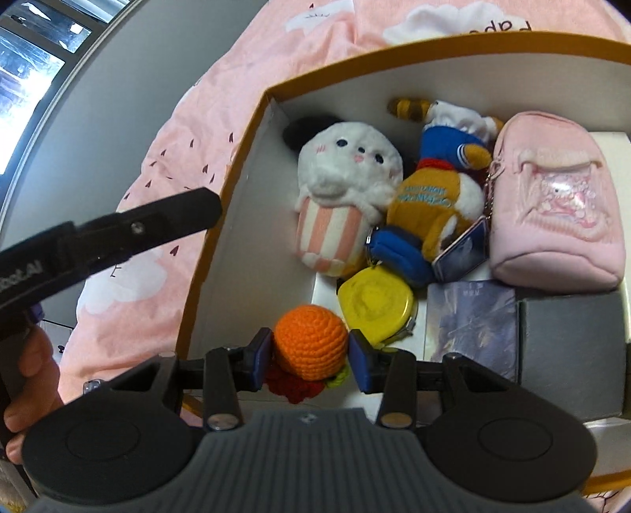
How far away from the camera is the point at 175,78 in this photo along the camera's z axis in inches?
42.48

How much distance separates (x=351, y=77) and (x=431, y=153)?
0.07 metres

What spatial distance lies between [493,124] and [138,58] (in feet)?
4.72

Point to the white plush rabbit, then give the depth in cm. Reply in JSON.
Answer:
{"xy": [347, 186], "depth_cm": 18.3}

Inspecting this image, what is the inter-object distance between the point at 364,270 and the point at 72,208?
1.26 metres

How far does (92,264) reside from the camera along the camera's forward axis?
3.05 inches

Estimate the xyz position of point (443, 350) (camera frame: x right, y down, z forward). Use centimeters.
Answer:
(7.7, 4.9, 15.5)

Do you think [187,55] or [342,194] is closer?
[342,194]

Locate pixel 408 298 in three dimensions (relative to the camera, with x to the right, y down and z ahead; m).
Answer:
(0.061, 0.021, 0.179)

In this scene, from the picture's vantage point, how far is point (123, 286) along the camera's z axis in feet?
0.93

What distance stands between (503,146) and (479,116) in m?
0.03

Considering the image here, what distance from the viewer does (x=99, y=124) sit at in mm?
895

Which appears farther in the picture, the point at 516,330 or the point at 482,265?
the point at 482,265

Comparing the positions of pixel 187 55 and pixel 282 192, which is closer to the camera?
pixel 282 192

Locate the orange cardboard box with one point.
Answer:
(221, 221)

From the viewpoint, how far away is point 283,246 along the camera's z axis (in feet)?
0.69

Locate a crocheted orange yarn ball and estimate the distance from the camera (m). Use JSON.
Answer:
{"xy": [310, 342], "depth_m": 0.116}

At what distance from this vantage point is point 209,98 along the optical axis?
43.3 cm

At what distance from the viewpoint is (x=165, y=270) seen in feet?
1.06

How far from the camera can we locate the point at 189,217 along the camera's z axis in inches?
4.09
